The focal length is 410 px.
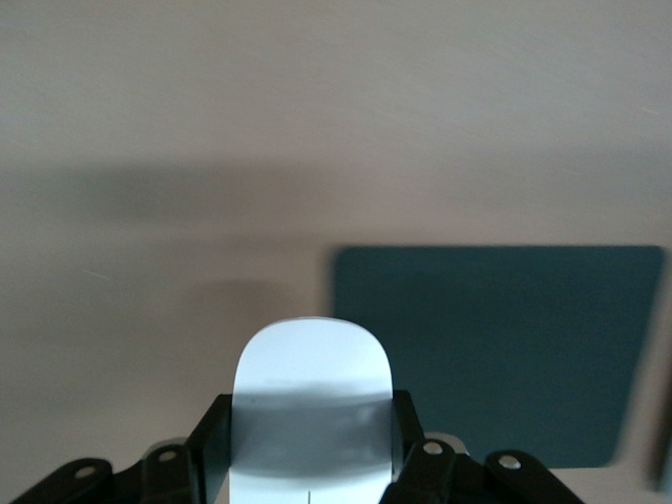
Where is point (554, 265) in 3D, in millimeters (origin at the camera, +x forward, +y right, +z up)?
(240, 128, -5)

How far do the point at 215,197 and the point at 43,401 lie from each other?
0.168 m

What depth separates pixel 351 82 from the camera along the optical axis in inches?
8.06

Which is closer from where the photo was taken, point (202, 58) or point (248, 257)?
point (202, 58)

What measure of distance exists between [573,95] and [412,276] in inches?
5.07

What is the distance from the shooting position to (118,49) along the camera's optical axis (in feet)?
0.637

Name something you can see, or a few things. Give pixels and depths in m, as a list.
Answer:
- mouse (312, 404): 0.145 m
- mat (494, 347): 0.253 m

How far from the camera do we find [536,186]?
0.226 meters

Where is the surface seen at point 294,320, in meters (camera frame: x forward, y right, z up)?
(0.151, -0.017, -0.024)

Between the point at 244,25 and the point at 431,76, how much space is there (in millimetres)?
95

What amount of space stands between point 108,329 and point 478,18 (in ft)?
0.855

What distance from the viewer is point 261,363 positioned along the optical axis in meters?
0.147

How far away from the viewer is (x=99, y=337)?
23.6 cm

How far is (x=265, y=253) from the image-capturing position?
0.228m

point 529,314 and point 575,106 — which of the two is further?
point 529,314

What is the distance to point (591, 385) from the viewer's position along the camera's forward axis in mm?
266

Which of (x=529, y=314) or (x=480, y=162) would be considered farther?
(x=529, y=314)

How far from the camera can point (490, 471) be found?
103 millimetres
